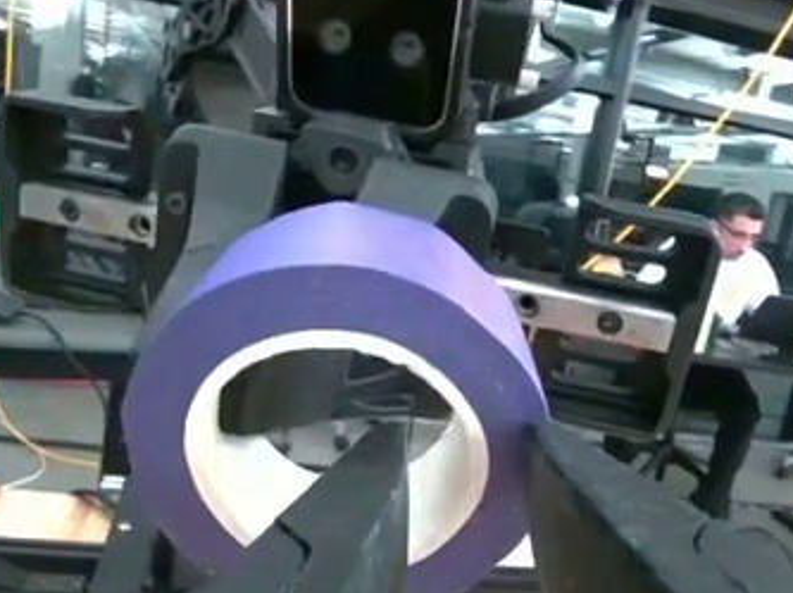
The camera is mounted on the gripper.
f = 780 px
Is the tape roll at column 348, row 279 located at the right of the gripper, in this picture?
Nope.
